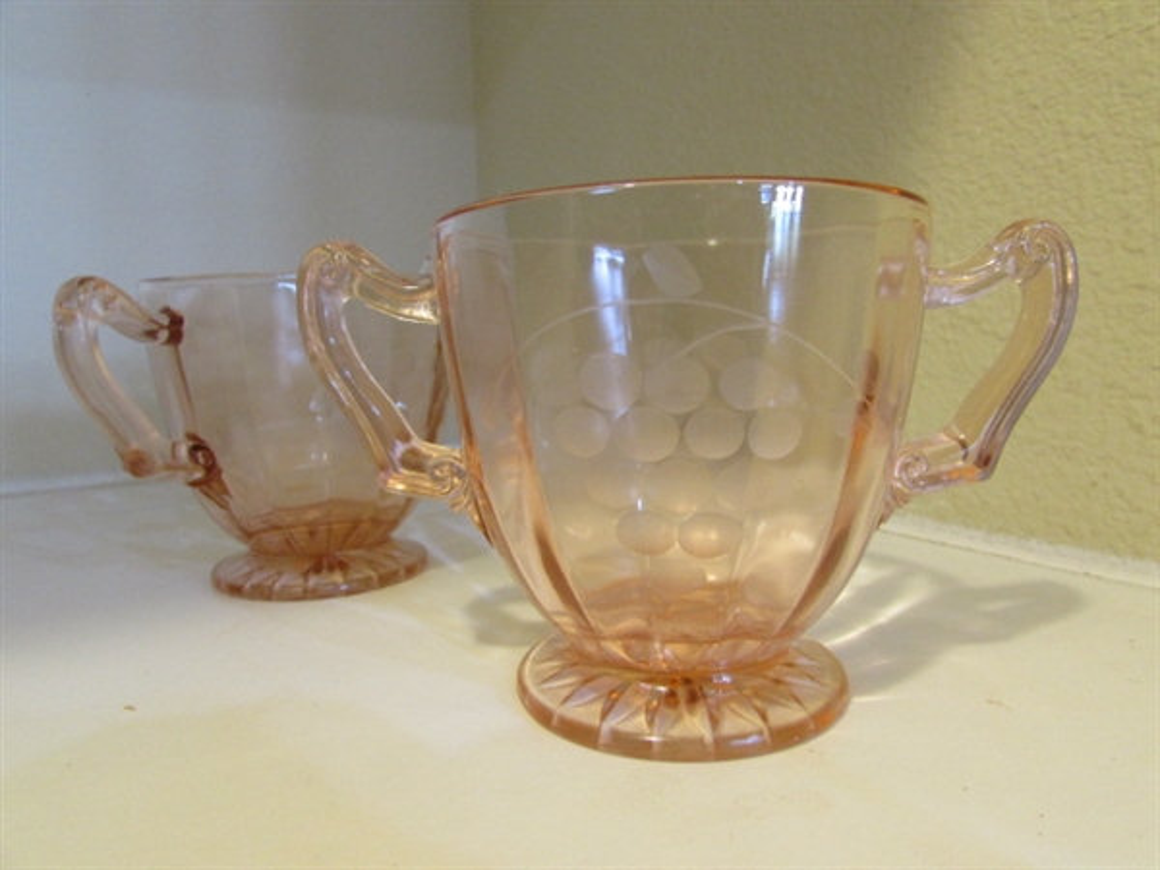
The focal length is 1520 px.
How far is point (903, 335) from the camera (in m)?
0.276
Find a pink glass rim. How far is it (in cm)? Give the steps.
Location: (679, 180)
Endpoints: (439, 219), (919, 196)
Apparent size = sqrt((919 - 439)**2 + (219 - 196)**2) = 481 px
True size ~ 8.2 cm
Distance from the camera = focal length * true size / apparent size = 1520 * 8.2 / 481 = 25.9 cm
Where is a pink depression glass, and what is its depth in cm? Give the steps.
Location: (689, 428)
Endpoints: (387, 486), (1066, 335)
Apparent size = sqrt((1066 - 387)**2 + (486 - 335)**2) = 696 px
True size ~ 12.6 cm
Distance from the camera = focal length * true size / apparent size = 1520 * 12.6 / 696 = 27.5 cm
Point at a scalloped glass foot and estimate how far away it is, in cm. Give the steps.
Location: (685, 702)
Endpoints: (522, 698), (843, 706)
Apparent size = sqrt((843 - 522)**2 + (706 - 698)**2) = 321 px
True size ~ 5.9 cm
Distance from the camera = focal length * true size / apparent size = 1520 * 5.9 / 321 = 27.9 cm
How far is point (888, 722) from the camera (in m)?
0.281
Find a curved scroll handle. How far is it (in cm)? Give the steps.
Location: (1014, 364)
Endpoints: (903, 503), (1052, 225)
Apparent size = sqrt((1052 - 903)**2 + (503 - 225)**2) = 315 px
True size ~ 5.9 cm
Distance from the camera = focal length * true size / apparent size = 1520 * 5.9 / 315 = 28.5 cm
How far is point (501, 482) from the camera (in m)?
0.285
